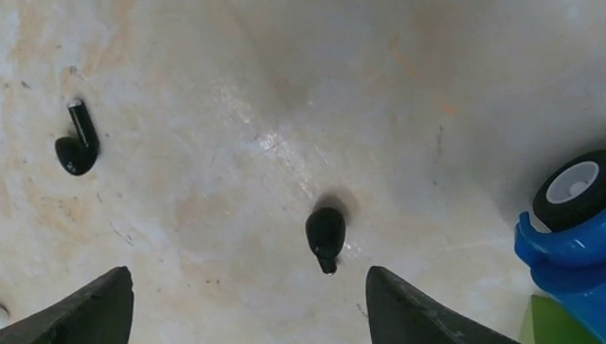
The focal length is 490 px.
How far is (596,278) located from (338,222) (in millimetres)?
79

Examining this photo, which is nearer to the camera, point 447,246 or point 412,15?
point 412,15

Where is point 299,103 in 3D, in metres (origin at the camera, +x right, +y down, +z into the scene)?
(-0.002, -0.022, 0.165)

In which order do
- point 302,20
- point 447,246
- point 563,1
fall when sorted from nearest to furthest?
point 563,1, point 302,20, point 447,246

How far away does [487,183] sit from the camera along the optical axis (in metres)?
0.159

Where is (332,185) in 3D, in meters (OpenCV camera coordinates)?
(0.010, 0.005, 0.177)

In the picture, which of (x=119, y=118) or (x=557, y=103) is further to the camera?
(x=119, y=118)

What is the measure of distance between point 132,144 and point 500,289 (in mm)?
151

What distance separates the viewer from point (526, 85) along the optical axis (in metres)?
0.141

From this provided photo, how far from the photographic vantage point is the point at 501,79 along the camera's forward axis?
142mm

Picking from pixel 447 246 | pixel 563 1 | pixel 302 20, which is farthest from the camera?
pixel 447 246

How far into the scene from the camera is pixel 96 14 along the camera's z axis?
6.74 inches

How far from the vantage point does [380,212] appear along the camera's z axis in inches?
6.95

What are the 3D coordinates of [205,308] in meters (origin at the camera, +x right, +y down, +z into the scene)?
(-0.049, 0.068, 0.237)

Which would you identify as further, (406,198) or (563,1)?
(406,198)

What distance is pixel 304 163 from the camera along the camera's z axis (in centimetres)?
17.6

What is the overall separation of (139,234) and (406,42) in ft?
0.486

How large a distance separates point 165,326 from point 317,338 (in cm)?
8.8

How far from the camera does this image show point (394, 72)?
0.151 m

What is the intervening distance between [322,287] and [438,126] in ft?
0.284

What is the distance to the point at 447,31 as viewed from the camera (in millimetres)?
140

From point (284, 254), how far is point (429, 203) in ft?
0.211

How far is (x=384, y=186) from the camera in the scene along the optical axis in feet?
0.560
